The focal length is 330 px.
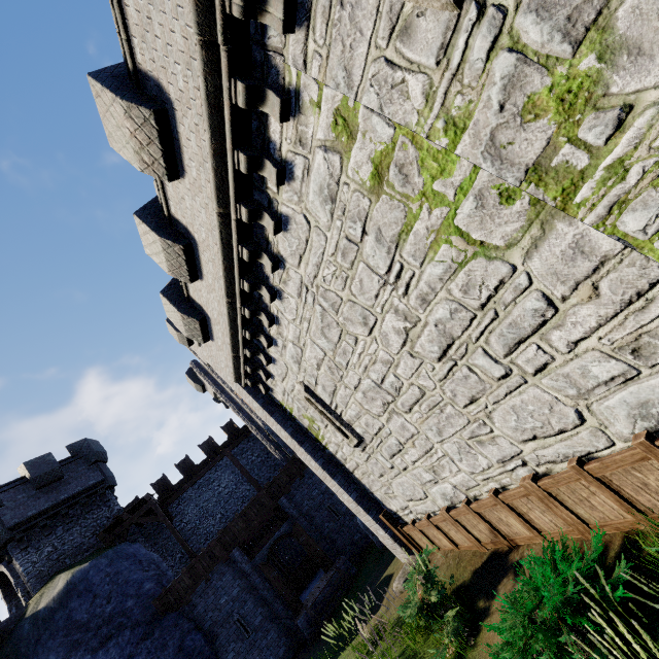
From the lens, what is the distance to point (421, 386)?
612cm

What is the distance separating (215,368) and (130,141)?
8.59 m

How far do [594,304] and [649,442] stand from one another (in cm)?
169

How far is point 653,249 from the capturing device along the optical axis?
2941 mm

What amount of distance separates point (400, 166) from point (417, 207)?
0.55 m

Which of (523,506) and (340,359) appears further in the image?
(340,359)

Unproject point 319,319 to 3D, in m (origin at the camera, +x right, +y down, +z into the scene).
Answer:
(-0.21, -0.21, 7.21)

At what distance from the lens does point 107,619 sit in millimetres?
13625

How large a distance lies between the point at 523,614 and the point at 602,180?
4.92 m

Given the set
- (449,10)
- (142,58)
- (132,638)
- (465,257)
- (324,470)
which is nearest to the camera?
(449,10)

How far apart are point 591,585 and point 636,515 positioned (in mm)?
1130

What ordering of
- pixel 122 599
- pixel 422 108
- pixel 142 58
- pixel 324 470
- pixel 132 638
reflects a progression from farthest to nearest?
pixel 122 599 → pixel 132 638 → pixel 324 470 → pixel 142 58 → pixel 422 108

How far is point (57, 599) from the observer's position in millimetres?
14469

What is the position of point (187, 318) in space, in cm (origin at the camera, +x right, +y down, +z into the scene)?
(-456, -35, 1062)

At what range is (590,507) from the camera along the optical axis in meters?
4.76

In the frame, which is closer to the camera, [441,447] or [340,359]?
[441,447]

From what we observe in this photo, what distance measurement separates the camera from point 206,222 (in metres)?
7.24

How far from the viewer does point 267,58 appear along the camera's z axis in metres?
4.58

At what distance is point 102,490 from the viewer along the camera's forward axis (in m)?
20.6

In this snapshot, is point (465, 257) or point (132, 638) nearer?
point (465, 257)

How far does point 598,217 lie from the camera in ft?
10.1

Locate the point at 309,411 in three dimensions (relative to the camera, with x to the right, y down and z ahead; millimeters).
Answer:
(-634, 2585, 10406)

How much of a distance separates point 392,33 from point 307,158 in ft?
6.47
